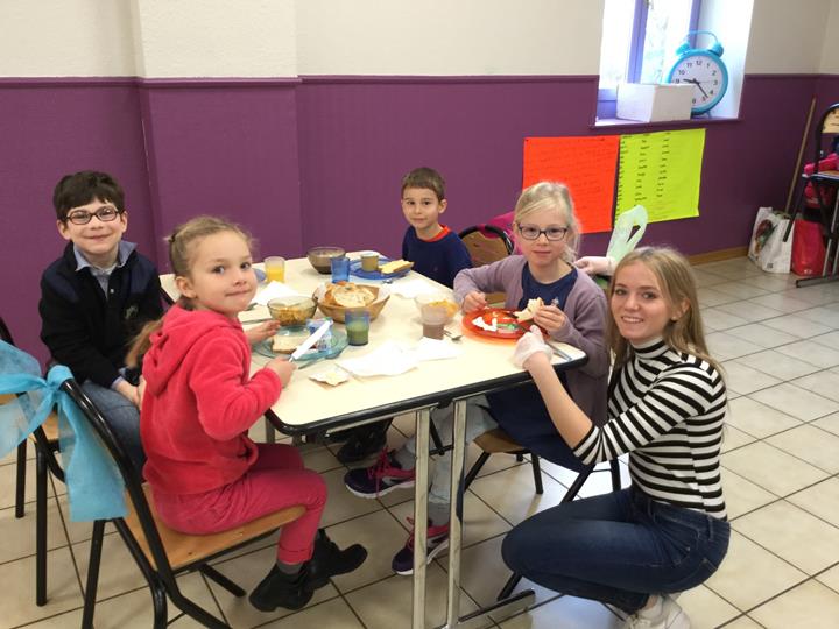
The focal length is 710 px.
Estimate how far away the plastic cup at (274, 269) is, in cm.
231.8
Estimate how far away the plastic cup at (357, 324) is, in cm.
178.1
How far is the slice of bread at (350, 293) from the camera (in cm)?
200.4
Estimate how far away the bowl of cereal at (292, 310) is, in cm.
184.8
